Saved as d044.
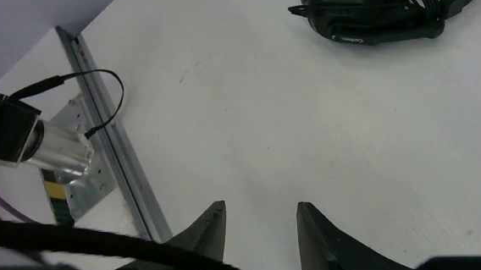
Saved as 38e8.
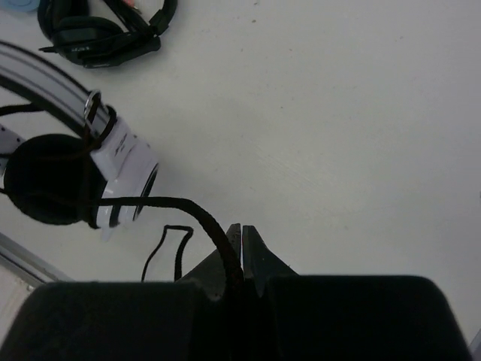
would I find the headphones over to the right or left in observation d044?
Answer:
right
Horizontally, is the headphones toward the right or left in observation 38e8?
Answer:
left
